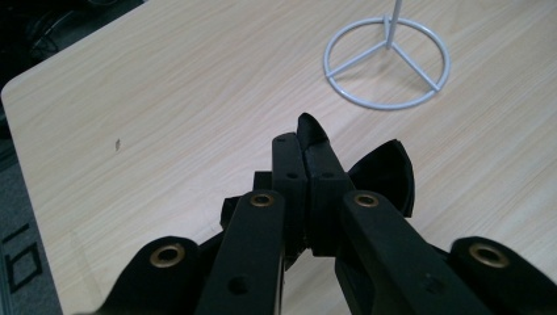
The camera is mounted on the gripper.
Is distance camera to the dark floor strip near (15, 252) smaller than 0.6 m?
No
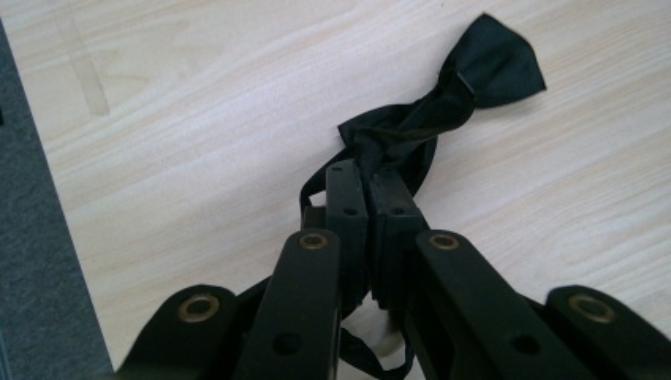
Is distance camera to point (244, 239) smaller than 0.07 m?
No
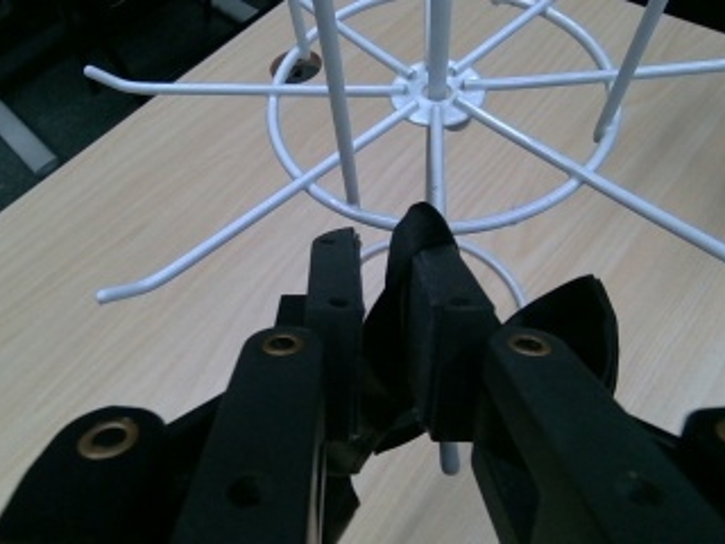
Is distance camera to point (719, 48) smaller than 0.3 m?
No
